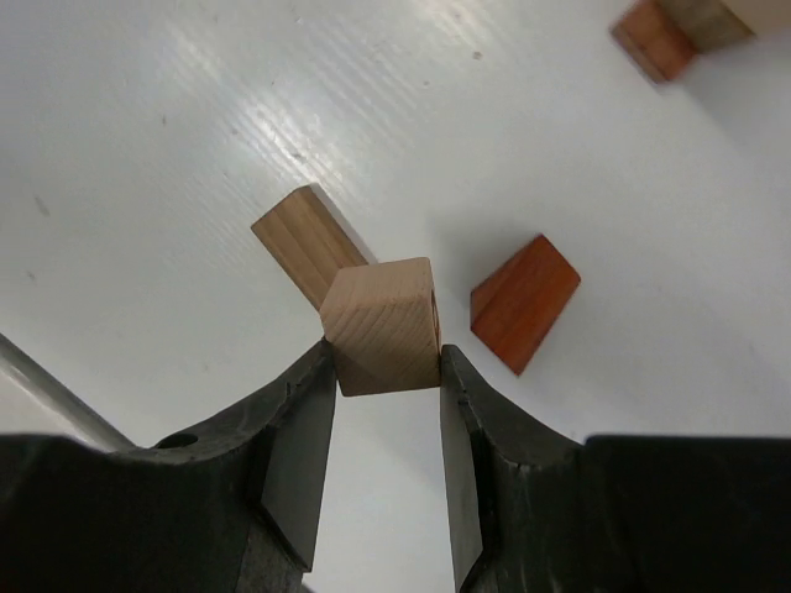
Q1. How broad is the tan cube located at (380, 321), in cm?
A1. 3.2 cm.

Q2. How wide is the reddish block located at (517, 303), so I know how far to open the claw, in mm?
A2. 33 mm.

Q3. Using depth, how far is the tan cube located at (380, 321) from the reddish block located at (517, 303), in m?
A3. 0.086 m.

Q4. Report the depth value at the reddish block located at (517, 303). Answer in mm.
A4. 201 mm.

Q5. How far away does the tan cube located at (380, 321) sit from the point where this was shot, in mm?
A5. 133 mm.

